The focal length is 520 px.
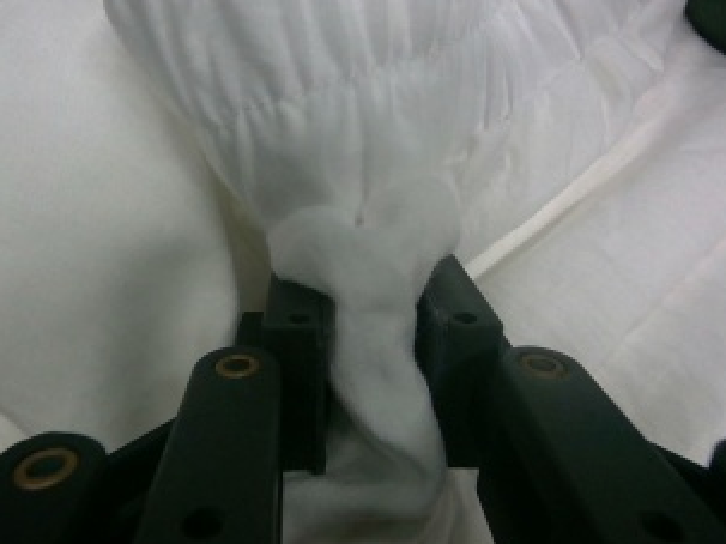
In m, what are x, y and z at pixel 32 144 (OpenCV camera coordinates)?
(-0.072, -0.028, 0.105)

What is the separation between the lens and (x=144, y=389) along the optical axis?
9.0 cm

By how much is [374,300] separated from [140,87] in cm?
7.7

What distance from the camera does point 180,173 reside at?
10.4 centimetres

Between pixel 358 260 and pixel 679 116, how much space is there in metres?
0.09

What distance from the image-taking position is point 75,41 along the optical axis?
4.87 inches

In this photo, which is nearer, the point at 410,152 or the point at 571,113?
the point at 410,152

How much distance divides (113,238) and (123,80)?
45 millimetres

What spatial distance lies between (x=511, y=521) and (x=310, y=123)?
6.7cm

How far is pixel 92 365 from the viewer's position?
8.9 centimetres

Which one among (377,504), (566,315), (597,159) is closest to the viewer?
(377,504)

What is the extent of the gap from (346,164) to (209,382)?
0.05m

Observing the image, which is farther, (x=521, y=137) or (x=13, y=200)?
(x=521, y=137)

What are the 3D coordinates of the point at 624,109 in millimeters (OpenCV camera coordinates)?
(61, -39, 129)

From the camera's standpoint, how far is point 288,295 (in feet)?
0.29

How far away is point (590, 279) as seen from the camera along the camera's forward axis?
0.355 feet

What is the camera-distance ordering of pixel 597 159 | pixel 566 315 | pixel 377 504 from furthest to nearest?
pixel 597 159, pixel 566 315, pixel 377 504

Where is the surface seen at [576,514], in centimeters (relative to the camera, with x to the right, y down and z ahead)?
(2.1, 2.4, 5.3)

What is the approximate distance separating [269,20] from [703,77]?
0.360 feet

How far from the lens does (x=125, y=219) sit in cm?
9.7

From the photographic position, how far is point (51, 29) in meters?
0.13

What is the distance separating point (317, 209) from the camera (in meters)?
0.09
